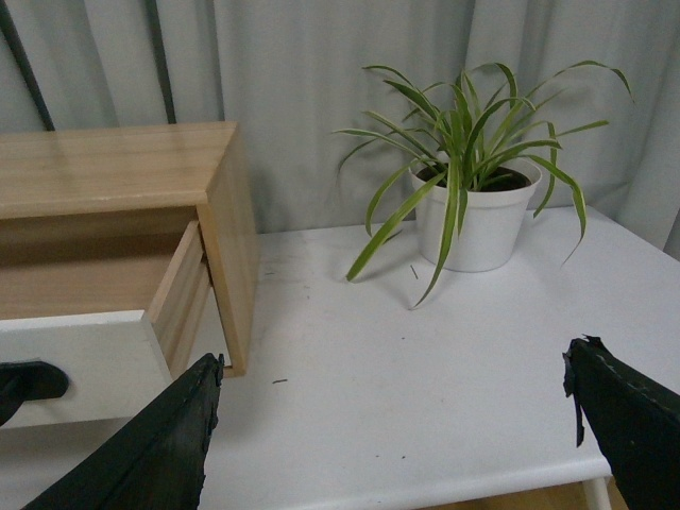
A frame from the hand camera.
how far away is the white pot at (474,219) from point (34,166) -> Straight line: 49.5 centimeters.
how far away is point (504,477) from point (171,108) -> Straight line: 59.6 centimeters.
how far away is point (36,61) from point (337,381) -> Straight line: 54.6 centimeters.
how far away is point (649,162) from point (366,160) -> Straight line: 44.9 centimeters.
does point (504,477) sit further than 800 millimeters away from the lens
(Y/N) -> N
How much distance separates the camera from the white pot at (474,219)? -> It's about 54.7 centimeters away.
